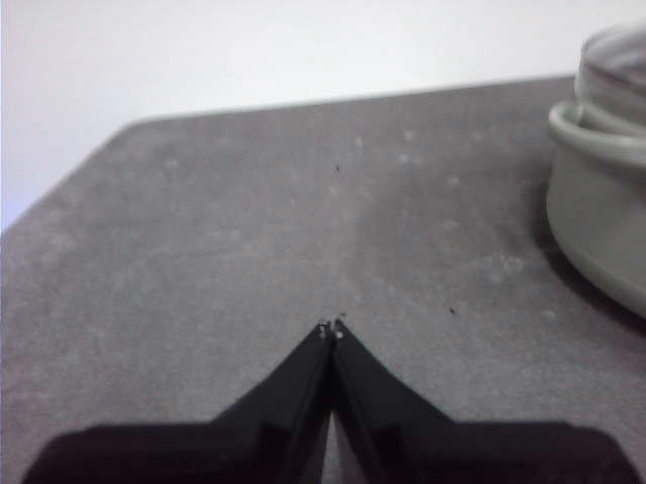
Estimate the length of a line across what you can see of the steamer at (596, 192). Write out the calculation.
True size ~ 17.0 cm
Endpoints: (596, 34), (596, 285)
Apparent size = 285 - 34 = 251 px
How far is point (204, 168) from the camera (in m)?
0.552
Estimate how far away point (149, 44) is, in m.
0.709
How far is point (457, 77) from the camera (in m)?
0.740
